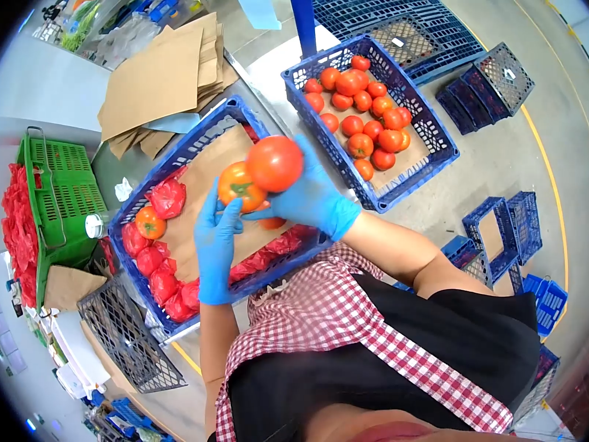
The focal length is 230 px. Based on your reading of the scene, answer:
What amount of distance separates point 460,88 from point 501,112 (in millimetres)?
305

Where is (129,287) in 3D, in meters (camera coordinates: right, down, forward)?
(-0.639, 0.254, 0.673)

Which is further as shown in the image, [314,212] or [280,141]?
[314,212]

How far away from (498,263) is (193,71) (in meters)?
2.11

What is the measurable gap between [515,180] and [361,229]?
193.1 centimetres

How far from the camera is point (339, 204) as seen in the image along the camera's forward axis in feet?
1.02

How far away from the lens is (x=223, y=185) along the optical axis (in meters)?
0.31

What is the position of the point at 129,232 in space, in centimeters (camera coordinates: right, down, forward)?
(-42.9, 3.0, 47.3)

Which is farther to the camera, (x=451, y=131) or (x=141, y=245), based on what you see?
(x=451, y=131)

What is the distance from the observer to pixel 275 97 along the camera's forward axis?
2.767ft

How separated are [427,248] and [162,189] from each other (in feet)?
1.75

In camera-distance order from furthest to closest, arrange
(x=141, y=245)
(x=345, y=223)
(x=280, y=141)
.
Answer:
1. (x=141, y=245)
2. (x=345, y=223)
3. (x=280, y=141)

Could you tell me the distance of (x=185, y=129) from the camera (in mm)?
560

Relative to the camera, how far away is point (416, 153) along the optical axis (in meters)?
0.69

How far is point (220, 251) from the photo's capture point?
291 millimetres

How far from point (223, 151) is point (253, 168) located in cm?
24.1

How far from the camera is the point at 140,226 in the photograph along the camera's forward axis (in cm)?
45.8

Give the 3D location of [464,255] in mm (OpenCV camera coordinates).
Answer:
(1021, 215, 1077)

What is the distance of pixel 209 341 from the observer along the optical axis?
0.29 metres

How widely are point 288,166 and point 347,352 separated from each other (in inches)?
8.69

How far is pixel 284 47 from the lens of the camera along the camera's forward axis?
2.612 feet

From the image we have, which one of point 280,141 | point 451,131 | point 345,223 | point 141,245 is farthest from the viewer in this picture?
point 451,131
